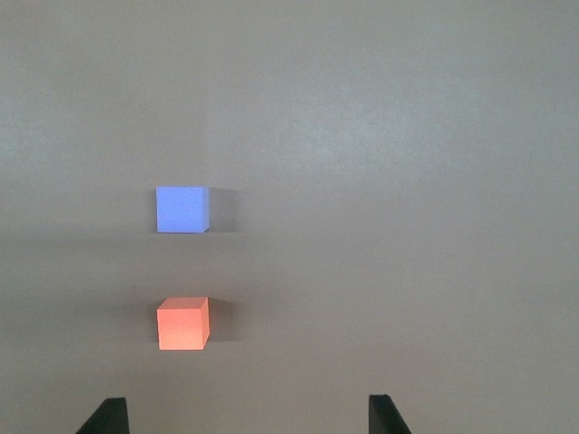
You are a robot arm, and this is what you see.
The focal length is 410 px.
Compute the lateral displacement of the orange block @ (182, 316) from the center of the fingertips. Report lengths in inches. Just the number. Positive means left.
Answer: +4.5
In gripper-forward terms, how far away is the orange block @ (182, 316) from the tips (inches)? Just the number.
Answer: 15.6
Let me know the depth of the blue block @ (182, 205). Report lengths in inches. Just the number.
Answer: 21.1
which direction should the robot hand go, and how much, to face the blue block @ (182, 205) straight on
Report lengths in inches. Just the number. Count left and up as positive.
Answer: (+4.2, +3.1)
